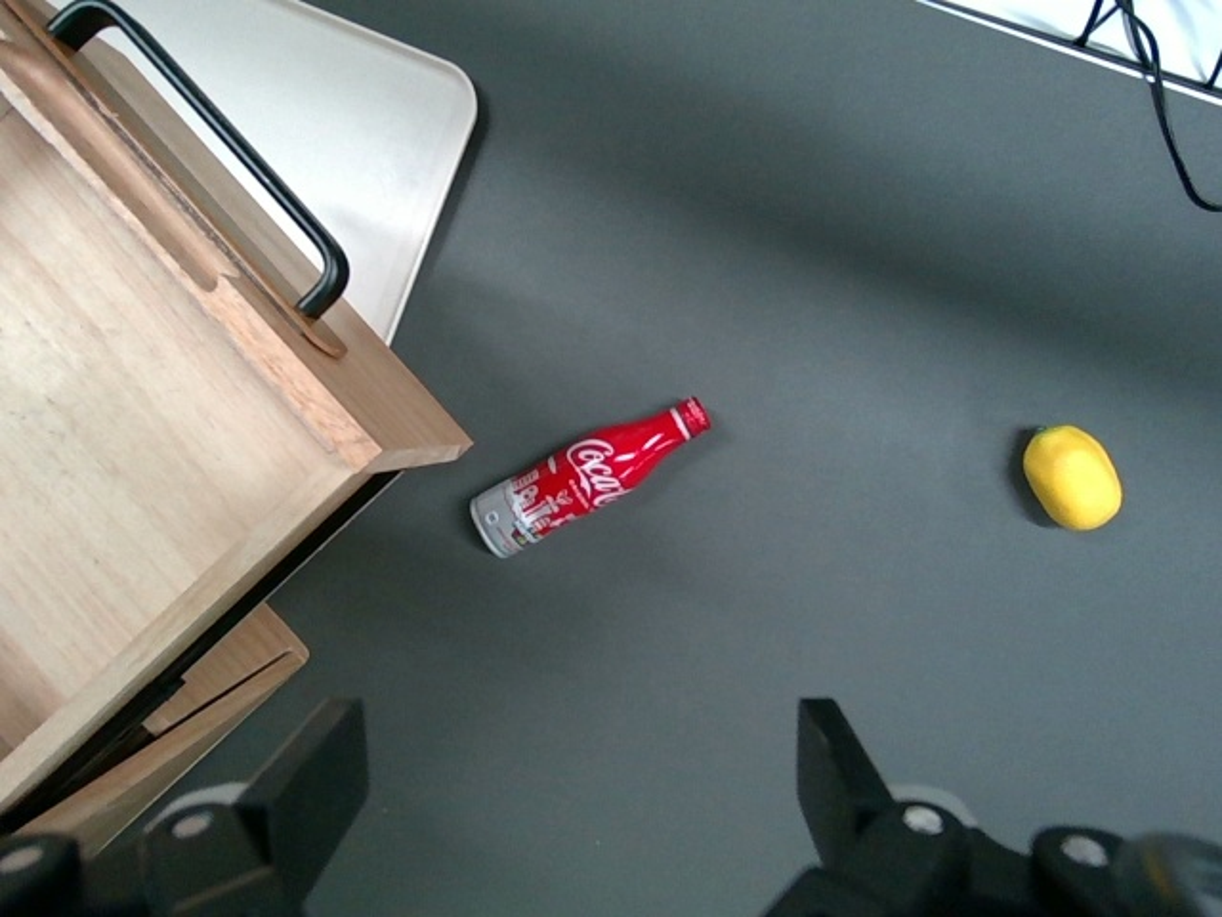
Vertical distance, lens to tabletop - 578 mm
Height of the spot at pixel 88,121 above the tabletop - 318 mm
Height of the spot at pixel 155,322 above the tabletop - 231 mm
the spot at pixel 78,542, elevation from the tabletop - 227 mm
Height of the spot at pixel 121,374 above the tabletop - 229 mm
